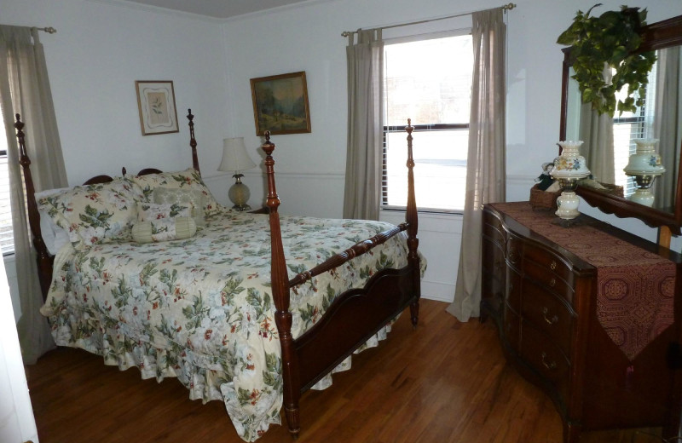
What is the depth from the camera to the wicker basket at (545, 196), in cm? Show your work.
Edge pixels: (529, 194), (559, 194)
Physical size across the view ~ 18.2 cm
Apparent size = 559 - 529 = 30 px
Focal length ~ 470 px
Depth = focal length * physical size / apparent size = 470 * 18.2 / 30 = 285.1 cm
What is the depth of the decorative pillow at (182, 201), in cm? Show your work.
Edge pixels: (152, 191), (204, 219)
Physical size across the view ~ 43.8 cm
Apparent size = sqrt((204 - 152)**2 + (219 - 191)**2) = 59 px
Depth = focal length * physical size / apparent size = 470 * 43.8 / 59 = 348.9 cm
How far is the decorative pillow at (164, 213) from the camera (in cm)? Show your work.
Edge pixels: (137, 211), (191, 211)
Physical size across the view ~ 38.2 cm
Apparent size = 191 - 137 = 54 px
Depth = focal length * physical size / apparent size = 470 * 38.2 / 54 = 332.5 cm
